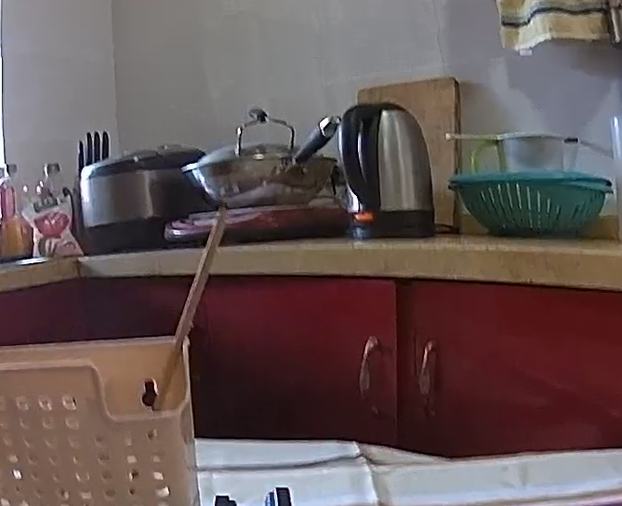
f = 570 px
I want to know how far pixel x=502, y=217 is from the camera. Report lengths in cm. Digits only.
94.6

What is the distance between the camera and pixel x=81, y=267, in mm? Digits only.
1101

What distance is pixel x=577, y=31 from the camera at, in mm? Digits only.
970

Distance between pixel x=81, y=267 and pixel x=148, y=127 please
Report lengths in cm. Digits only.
83.3

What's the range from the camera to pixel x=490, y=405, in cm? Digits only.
67.6

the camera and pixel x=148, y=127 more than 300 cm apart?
no

